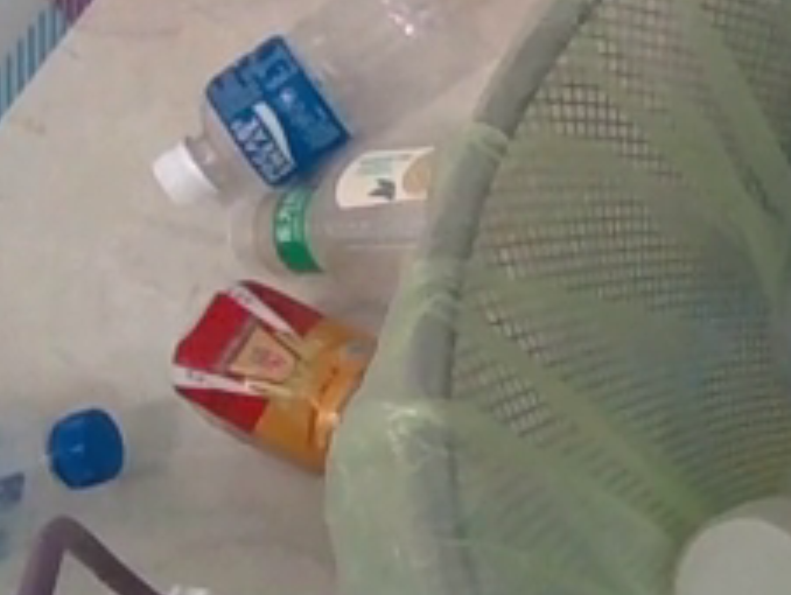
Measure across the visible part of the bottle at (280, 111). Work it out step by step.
Actual size ~ 18.1 cm
Opposite edges: (163, 188), (450, 1)
Size in the image = sqrt((450 - 163)**2 + (188 - 1)**2) = 343 px
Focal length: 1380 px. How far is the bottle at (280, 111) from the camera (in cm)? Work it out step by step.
Distance = focal length * actual size / size in the image = 1380 * 18.1 / 343 = 72.8 cm
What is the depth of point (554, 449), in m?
0.244
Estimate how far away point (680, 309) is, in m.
0.296
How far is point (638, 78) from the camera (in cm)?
28.1
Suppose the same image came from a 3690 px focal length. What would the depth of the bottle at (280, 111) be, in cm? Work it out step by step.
Distance = focal length * actual size / size in the image = 3690 * 18.1 / 343 = 194.7 cm
